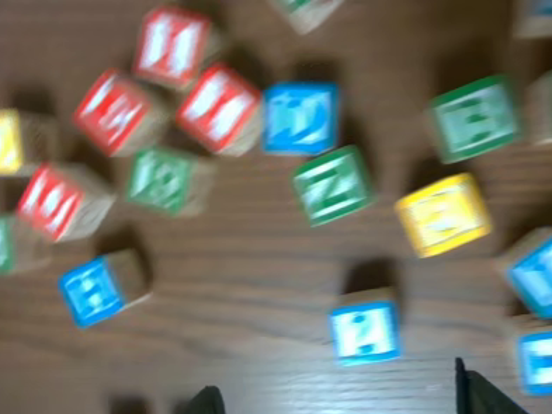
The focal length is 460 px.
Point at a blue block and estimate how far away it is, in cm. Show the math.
Position in the image: (299, 103)
Edge pixels: (301, 83), (301, 155)
Apparent size = 155 − 83 = 72 px
Real size ≈ 3.3 cm
Distance from the camera = focal length × real size ÷ apparent size = 460 × 3.3 ÷ 72 = 21.1 cm
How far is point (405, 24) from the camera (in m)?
0.227
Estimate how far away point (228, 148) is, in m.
0.224
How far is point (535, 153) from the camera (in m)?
0.227
